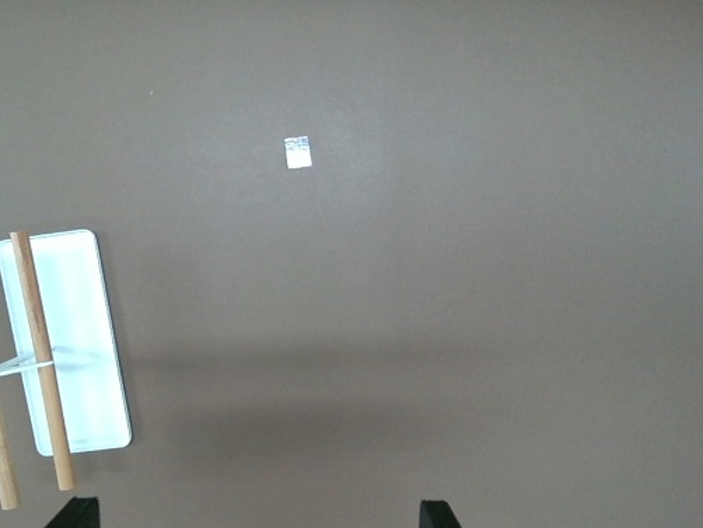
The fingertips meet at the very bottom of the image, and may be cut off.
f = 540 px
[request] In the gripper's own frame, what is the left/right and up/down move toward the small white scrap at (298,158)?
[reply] Right: 13 mm, up: 177 mm.
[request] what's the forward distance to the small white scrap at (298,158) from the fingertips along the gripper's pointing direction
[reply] 409 mm.
